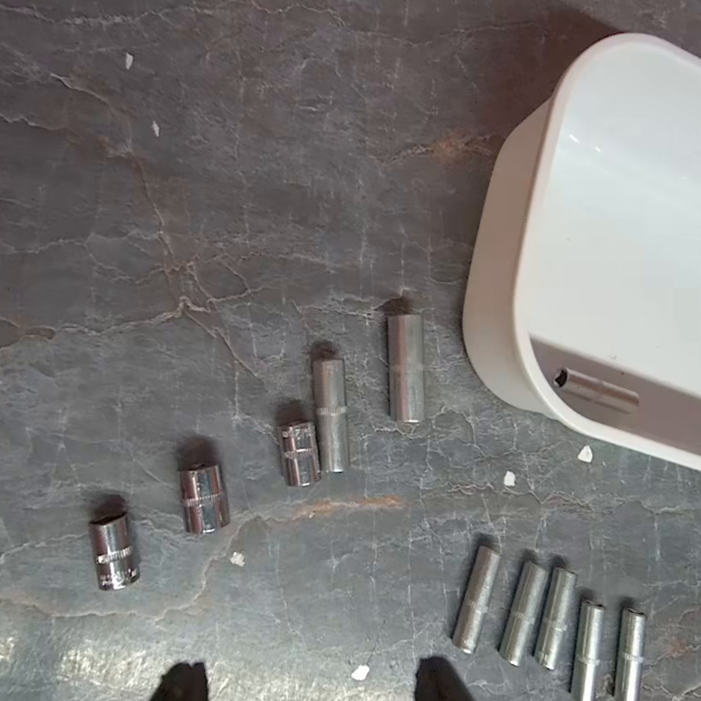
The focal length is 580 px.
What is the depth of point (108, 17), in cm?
25.1
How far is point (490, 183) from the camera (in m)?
0.30
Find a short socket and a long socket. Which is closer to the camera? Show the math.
Short socket: pixel (202, 480), depth ≈ 23.9 cm
Long socket: pixel (478, 591), depth ≈ 28.3 cm
Depths: 23.9 < 28.3
Answer: short socket
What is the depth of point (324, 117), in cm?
27.7
